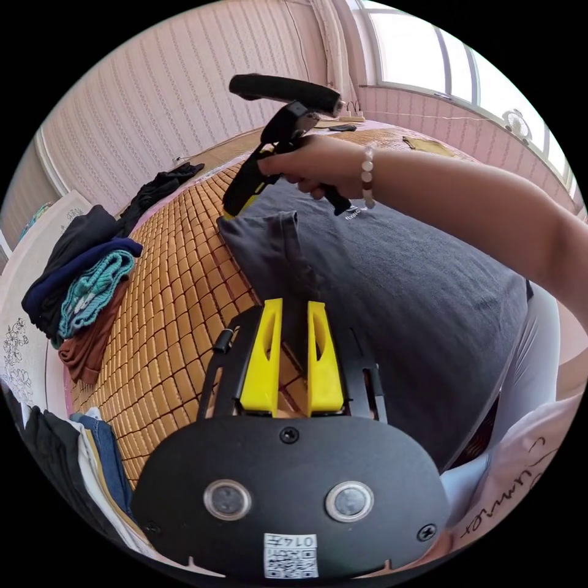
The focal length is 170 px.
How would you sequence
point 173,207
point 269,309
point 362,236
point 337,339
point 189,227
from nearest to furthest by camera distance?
point 337,339, point 269,309, point 362,236, point 189,227, point 173,207

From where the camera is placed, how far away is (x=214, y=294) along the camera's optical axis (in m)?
0.219

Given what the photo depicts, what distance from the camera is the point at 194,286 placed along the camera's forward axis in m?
0.236

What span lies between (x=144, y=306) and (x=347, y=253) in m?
0.354

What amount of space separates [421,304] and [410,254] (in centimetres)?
7.4

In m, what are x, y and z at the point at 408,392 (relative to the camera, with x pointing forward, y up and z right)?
(0.127, -0.087, 0.103)

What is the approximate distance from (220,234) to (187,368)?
22.6 cm

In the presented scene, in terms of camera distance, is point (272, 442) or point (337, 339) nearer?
point (272, 442)

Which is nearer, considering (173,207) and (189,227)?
(189,227)

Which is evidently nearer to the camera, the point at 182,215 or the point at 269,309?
the point at 269,309

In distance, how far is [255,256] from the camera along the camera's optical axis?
230 mm

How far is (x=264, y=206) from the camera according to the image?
0.300 meters

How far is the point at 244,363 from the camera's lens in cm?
7.4

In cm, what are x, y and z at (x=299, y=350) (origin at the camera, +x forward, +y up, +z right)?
(16.6, -5.0, 0.2)

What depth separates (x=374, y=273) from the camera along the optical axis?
191mm

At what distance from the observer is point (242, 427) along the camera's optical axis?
4.6 centimetres

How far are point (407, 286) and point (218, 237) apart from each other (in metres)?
0.300

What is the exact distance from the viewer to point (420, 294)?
6.67 inches

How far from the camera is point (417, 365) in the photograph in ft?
0.446

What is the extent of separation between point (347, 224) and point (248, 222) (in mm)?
163

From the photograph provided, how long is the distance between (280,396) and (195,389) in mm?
101

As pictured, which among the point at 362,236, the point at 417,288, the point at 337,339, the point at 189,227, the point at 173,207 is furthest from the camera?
the point at 173,207

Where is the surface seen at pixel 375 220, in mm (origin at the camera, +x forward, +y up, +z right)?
(237, 123, 122)
